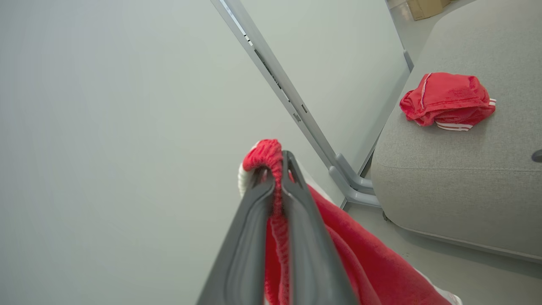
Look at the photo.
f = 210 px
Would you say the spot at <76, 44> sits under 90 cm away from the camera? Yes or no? Yes.
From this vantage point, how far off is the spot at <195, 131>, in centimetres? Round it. That's 57 cm.
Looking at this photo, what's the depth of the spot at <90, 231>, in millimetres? The spot at <90, 231> sits about 439 mm away.
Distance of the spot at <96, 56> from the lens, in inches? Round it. Roughly 17 in from the viewpoint.
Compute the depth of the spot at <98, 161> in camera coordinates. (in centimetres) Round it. Approximately 44 cm.
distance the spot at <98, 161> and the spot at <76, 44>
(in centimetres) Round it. Roughly 25 cm.
